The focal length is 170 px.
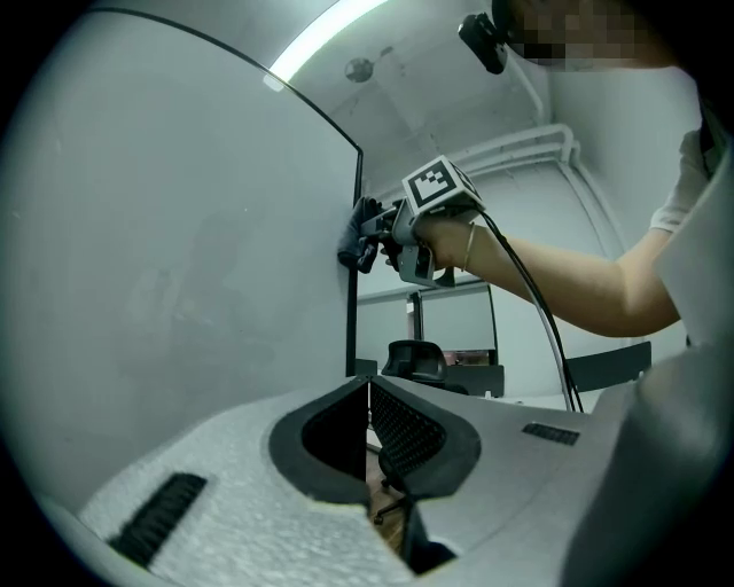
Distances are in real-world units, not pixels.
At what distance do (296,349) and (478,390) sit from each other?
145.0cm

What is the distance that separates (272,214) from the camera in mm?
201

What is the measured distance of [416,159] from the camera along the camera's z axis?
74.60 inches

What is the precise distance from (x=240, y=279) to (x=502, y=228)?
74.11 inches

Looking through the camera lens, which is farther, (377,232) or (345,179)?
(345,179)

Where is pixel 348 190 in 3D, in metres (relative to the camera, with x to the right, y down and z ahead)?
(-0.042, -0.224, 0.341)

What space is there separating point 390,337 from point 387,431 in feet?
6.320

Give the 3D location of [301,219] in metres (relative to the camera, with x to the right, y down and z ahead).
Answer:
(-0.099, -0.112, 0.238)

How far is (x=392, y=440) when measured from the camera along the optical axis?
0.077 m

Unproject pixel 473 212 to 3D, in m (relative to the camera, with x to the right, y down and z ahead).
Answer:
(0.140, -0.108, 0.196)

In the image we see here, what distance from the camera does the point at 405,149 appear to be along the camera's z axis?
1806mm

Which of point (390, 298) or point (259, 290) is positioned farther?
point (390, 298)

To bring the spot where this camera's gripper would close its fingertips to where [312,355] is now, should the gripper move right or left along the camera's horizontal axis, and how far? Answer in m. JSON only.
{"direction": "left", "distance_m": 0.083}

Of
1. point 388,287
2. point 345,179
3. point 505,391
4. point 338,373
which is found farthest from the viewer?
point 388,287

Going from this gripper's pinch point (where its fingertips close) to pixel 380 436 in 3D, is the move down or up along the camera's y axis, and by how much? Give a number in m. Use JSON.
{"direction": "down", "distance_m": 0.033}

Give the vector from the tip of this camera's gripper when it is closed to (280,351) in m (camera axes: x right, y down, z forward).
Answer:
(-0.112, 0.015, 0.078)

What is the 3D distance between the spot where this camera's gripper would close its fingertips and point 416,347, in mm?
731

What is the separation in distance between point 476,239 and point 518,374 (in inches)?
57.44

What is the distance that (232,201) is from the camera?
15.9 centimetres

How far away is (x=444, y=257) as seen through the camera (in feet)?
0.710

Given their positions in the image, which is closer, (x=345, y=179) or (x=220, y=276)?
(x=220, y=276)

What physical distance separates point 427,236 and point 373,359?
6.484 feet

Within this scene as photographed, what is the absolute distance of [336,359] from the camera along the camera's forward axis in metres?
0.255

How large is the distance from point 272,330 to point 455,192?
263 millimetres

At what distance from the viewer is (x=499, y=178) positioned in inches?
53.51

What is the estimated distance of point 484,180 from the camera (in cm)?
146.3

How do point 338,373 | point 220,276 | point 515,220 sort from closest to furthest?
point 220,276
point 338,373
point 515,220
